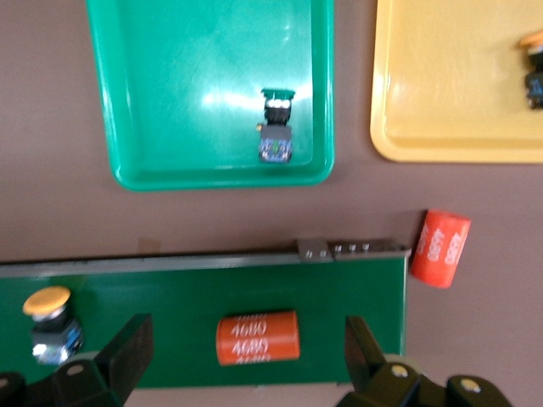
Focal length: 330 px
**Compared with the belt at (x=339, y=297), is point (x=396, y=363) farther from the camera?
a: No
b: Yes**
a: No

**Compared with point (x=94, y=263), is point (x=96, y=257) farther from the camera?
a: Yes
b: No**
a: Yes

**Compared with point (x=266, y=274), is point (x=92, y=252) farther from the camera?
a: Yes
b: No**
a: Yes

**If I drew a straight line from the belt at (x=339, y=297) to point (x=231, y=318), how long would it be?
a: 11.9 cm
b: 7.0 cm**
a: 11.9 cm

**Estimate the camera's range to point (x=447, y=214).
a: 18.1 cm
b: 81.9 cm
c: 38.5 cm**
c: 38.5 cm

